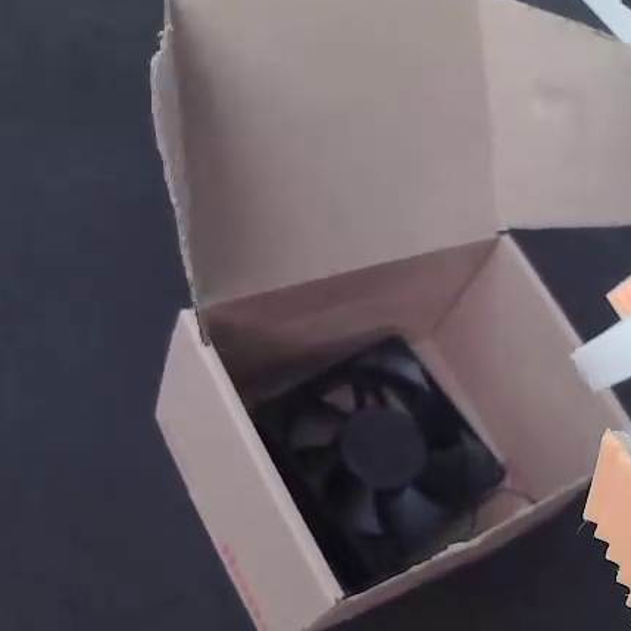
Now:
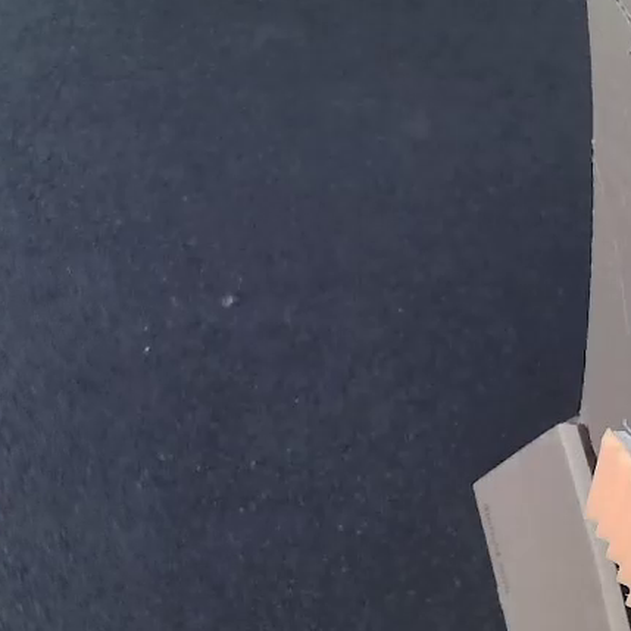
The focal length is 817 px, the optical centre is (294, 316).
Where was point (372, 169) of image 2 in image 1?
[66, 205]
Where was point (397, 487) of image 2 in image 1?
[96, 422]
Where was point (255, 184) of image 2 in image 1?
out of view
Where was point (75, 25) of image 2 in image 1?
out of view
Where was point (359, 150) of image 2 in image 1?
[56, 192]
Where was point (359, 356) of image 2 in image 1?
[59, 332]
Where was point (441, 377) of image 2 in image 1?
[123, 343]
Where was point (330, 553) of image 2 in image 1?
[50, 473]
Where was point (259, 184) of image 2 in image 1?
out of view
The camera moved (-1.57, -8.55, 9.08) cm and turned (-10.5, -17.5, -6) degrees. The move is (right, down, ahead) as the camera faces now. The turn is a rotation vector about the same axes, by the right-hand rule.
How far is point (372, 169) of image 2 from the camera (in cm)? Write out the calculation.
In image 1: (66, 205)
Lens distortion: too large to triangulate
Estimated depth ≈ 34.1 cm
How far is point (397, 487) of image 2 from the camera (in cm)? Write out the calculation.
In image 1: (96, 422)
Lens distortion: too large to triangulate
Estimated depth ≈ 28.9 cm
